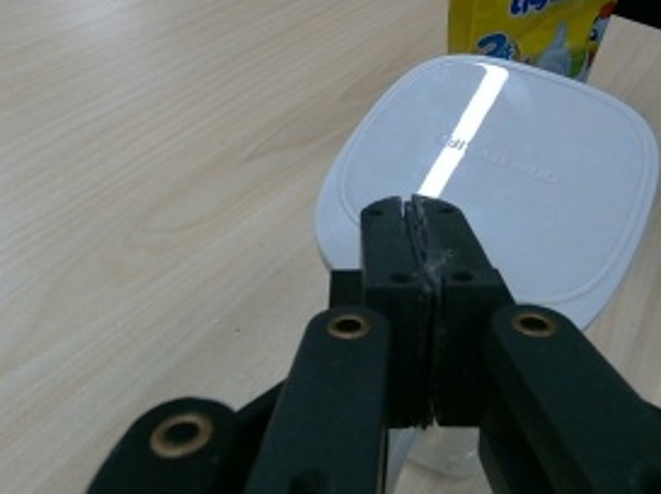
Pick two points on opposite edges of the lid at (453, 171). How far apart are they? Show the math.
True size: about 7.8 cm
Edges: (345, 146), (645, 217)
Size in pixels = sqrt((645 - 345)^2 + (217 - 146)^2) = 308 px
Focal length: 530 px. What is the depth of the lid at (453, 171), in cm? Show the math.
Distance from the camera = focal length * true size / size in pixels = 530 * 7.8 / 308 = 13.4 cm
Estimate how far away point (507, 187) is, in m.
0.13
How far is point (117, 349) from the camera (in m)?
0.21
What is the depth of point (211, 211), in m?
0.28
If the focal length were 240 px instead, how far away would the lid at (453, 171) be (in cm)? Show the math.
Distance from the camera = focal length * true size / size in pixels = 240 * 7.8 / 308 = 6.1 cm
